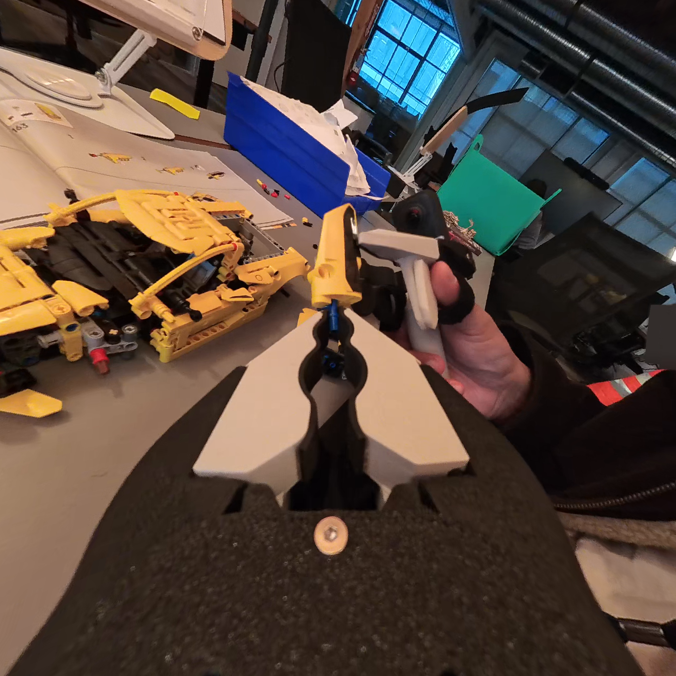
Give me the range from the camera to the surface at 523,325. Roughly is fine. 0.79 m.
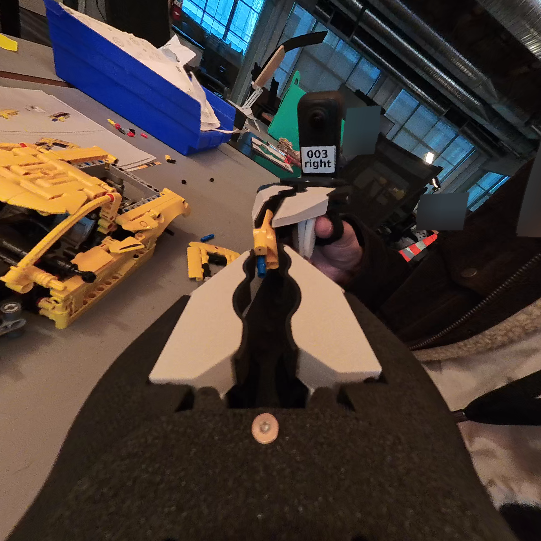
Give me the range from the camera to the surface at 141,349. Roughly is fine. 0.07 m.
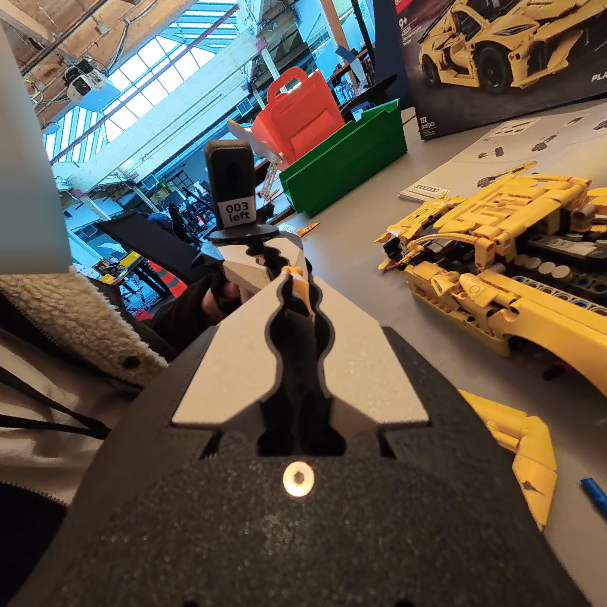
Give me the range from the camera to the surface at 584,389. Roughly is fine. 0.14 m.
